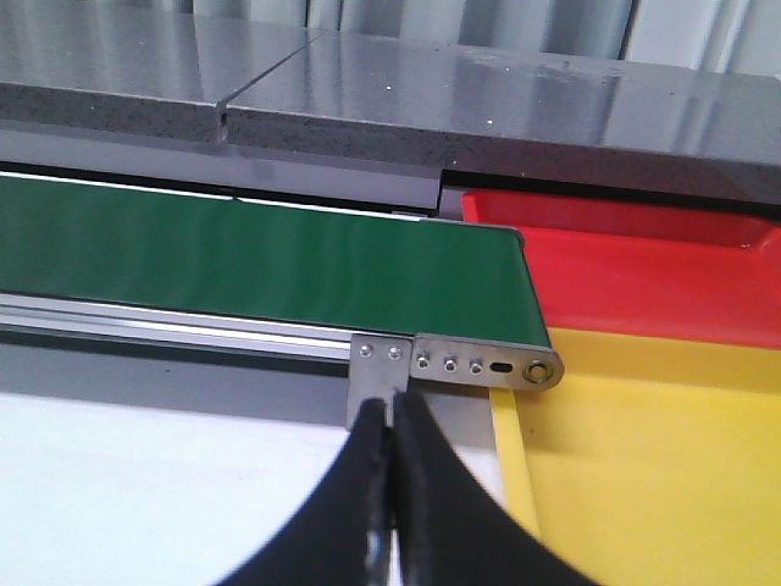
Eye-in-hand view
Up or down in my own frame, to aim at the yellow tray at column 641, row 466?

down

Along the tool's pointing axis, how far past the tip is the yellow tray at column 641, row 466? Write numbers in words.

nineteen centimetres

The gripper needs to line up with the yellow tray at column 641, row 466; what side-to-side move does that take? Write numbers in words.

right fourteen centimetres

